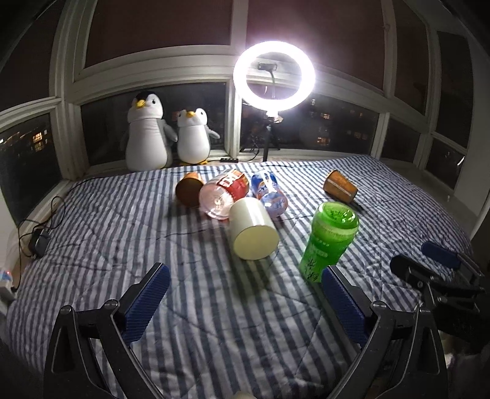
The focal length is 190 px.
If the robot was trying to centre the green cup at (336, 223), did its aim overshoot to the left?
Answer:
yes
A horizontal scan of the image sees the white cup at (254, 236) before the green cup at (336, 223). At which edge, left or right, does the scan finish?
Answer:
right
